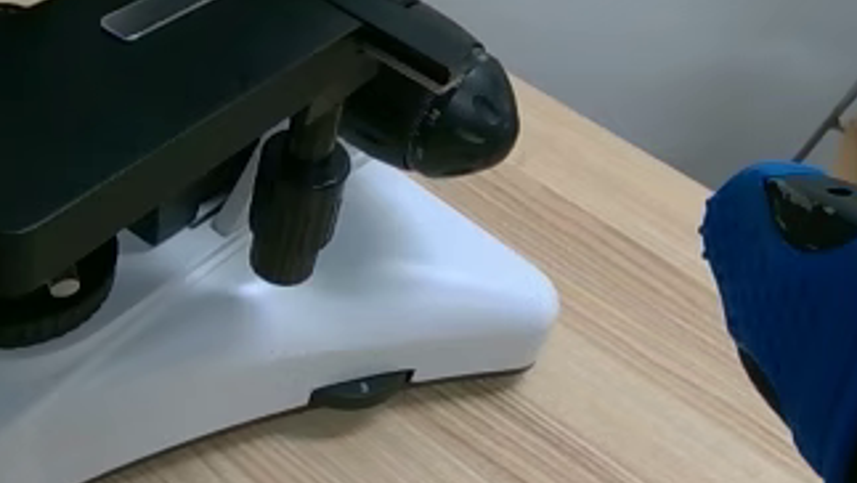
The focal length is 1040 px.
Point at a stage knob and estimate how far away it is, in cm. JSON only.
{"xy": [301, 197], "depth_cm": 30.8}
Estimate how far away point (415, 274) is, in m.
0.398
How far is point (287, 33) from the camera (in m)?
0.257
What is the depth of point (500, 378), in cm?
43.7
